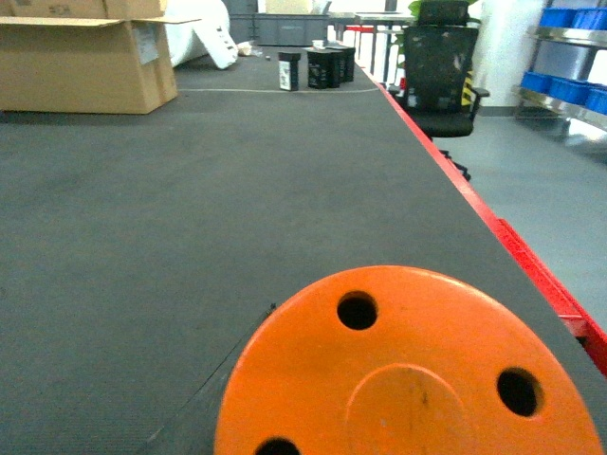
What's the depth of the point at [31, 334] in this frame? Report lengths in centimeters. About 39.5 centimeters
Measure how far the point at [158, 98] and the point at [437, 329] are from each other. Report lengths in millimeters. About 1320 millimeters
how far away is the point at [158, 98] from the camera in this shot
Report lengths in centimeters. About 120.6 centimeters
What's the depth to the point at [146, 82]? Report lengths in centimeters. About 111.3 centimeters
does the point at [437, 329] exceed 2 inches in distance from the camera Yes
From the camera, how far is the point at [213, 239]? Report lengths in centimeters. About 55.4 centimeters
